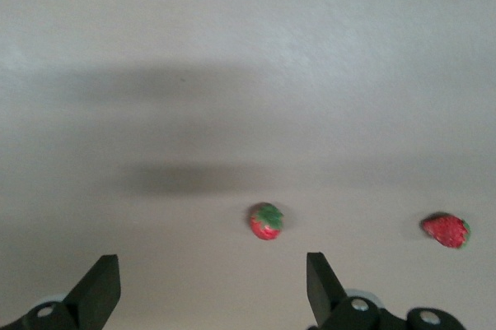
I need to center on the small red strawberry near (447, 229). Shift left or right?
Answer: right
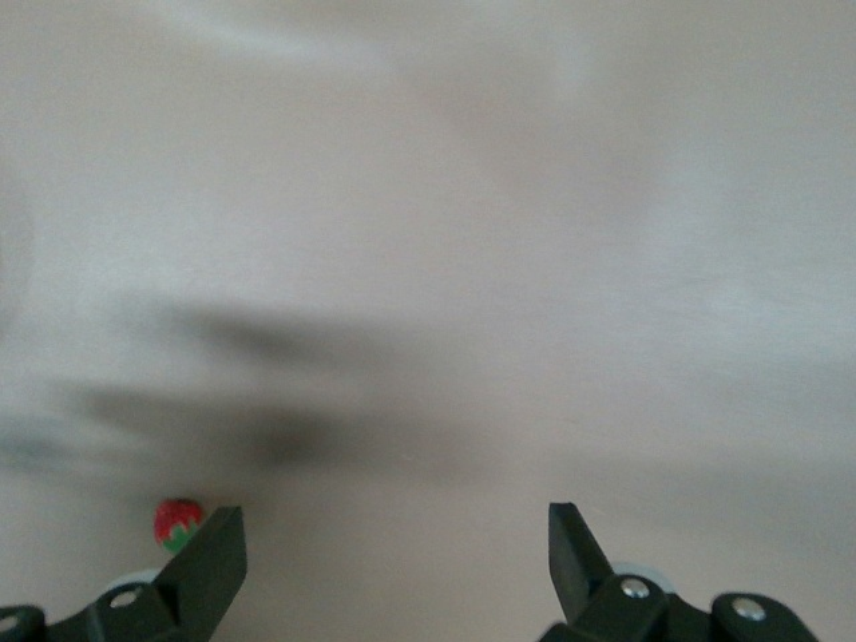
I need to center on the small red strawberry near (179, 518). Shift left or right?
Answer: left
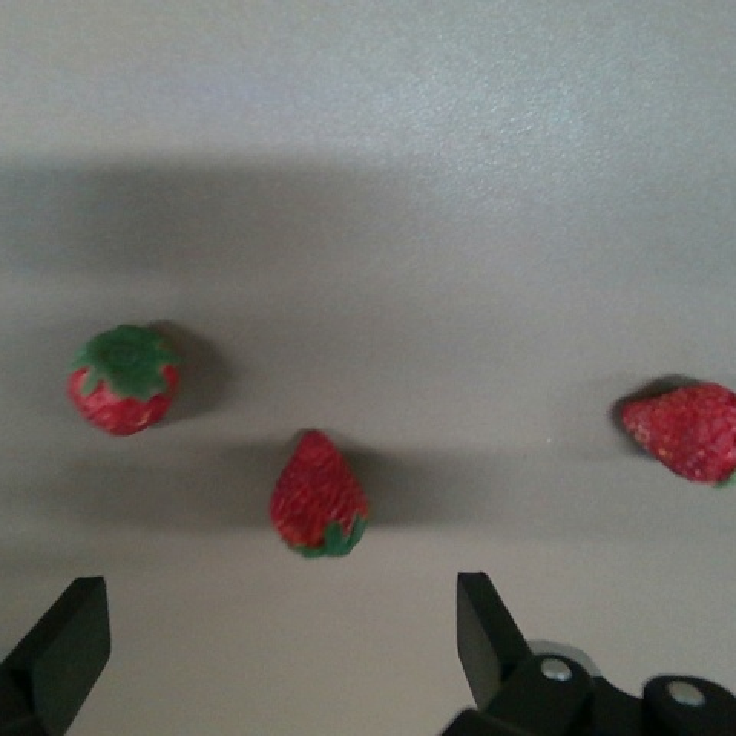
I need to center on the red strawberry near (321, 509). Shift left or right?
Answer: right
